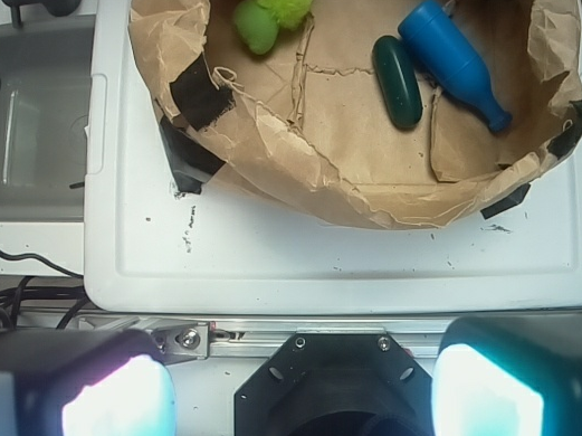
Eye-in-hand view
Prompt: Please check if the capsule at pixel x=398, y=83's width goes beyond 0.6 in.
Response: Yes

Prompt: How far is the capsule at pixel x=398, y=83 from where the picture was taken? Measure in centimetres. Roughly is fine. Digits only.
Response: 27

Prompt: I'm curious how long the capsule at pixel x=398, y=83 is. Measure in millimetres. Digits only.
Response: 75

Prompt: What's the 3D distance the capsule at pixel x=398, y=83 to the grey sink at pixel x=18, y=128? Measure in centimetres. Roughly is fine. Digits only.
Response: 39

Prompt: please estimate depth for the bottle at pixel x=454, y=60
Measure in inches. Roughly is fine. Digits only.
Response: 10

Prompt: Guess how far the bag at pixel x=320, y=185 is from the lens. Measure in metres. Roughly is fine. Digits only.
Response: 0.16

